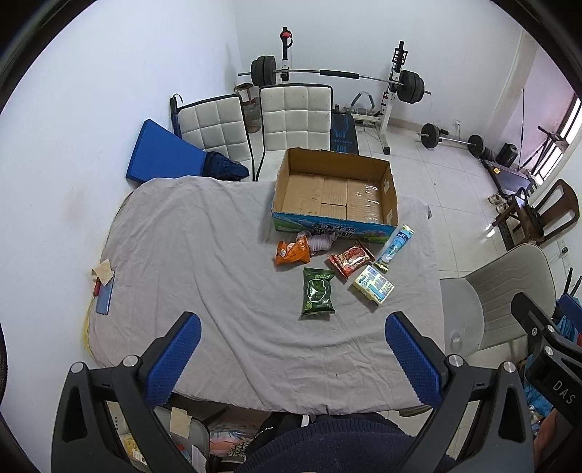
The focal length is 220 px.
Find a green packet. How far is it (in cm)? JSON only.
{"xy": [317, 293], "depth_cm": 50.6}
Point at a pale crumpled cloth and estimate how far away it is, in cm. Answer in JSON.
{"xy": [320, 240], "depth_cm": 56.7}
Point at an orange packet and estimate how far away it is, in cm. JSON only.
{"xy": [291, 253], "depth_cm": 53.6}
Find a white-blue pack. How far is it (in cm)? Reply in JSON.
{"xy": [374, 285], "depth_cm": 50.8}
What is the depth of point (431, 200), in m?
1.506
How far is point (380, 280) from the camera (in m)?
0.513
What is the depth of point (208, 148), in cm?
100.3
